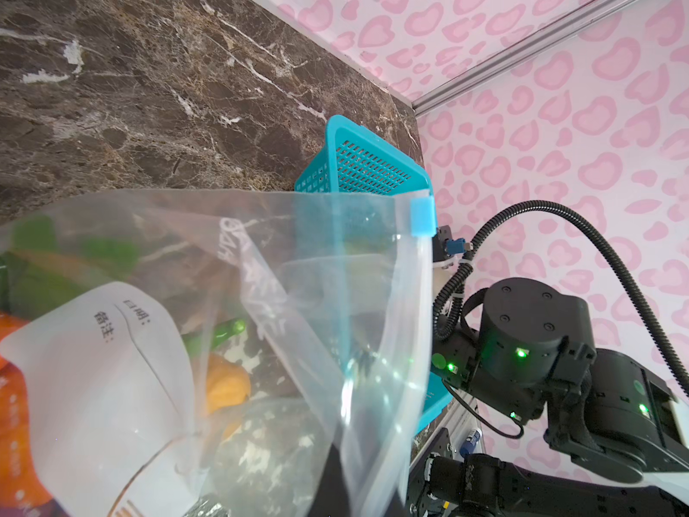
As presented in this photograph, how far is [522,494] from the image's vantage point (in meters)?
0.412

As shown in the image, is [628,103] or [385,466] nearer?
[385,466]

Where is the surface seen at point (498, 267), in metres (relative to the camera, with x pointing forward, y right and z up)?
(0.744, 0.404, -0.023)

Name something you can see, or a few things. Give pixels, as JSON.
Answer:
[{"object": "zipper", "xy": [417, 287]}]

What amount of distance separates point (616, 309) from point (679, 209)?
21.1 cm

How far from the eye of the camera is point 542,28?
60.4cm

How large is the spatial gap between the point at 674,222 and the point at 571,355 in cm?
60.2

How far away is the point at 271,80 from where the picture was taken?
1.318 feet

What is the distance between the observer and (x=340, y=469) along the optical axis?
6.8cm

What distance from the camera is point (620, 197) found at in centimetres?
57.9

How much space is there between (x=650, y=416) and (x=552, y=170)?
589mm

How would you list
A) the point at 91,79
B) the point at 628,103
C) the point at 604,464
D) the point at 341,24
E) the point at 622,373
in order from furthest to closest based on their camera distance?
1. the point at 628,103
2. the point at 341,24
3. the point at 91,79
4. the point at 622,373
5. the point at 604,464

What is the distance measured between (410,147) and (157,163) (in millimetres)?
575

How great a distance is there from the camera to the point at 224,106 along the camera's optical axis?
0.342m

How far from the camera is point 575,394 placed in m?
0.209

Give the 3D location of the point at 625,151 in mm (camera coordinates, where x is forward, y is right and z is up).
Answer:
(566, 573, 203)

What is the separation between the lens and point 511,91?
0.680 meters

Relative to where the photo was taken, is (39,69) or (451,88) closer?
(39,69)
